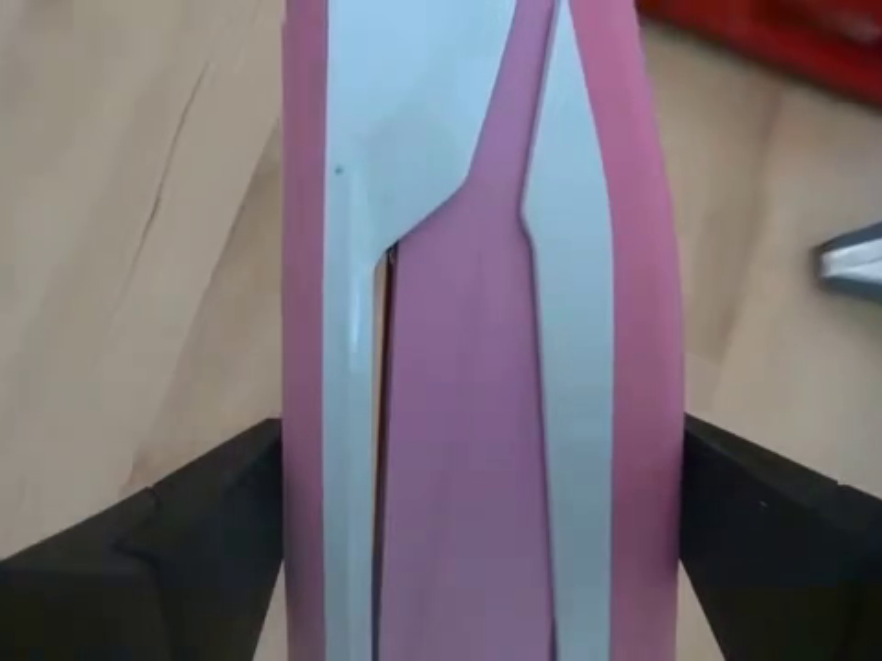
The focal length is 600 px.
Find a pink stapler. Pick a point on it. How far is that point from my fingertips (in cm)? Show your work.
Where the fingertips would meet: at (479, 435), depth ~ 10.9 cm
Pink stapler: at (482, 492), depth ~ 8.4 cm
Forward = object depth - fingertip depth = 8.4 - 10.9 = -2.5 cm
Right of the fingertips ~ -0.2 cm
Down from the fingertips ~ 0.4 cm
Total distance = sqrt(forward**2 + right**2 + down**2) = sqrt((-2.5)**2 + (-0.2)**2 + 0.4**2) = 2.5 cm
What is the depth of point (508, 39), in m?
0.08
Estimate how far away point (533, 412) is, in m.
0.08
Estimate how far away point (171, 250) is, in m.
0.20
